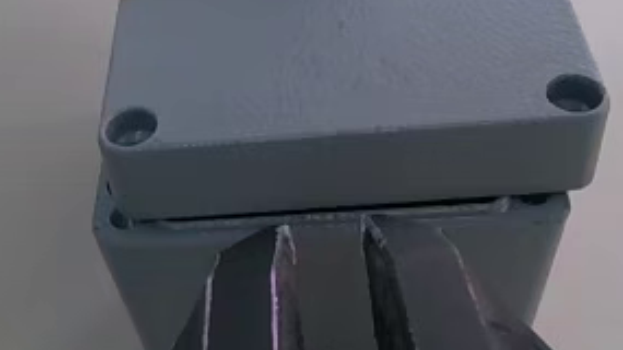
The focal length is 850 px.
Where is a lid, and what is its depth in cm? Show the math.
Pixel: (342, 20)
Opposite edges: (113, 49), (573, 12)
Span in pixels = sqrt((573 - 113)**2 + (49 - 12)**2) = 461 px
Actual span ~ 6.4 cm
Distance from the camera = focal length * actual span / span in pixels = 850 * 6.4 / 461 = 11.8 cm
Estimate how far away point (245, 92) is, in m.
0.112
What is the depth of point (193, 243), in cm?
11.6
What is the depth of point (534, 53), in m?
0.111
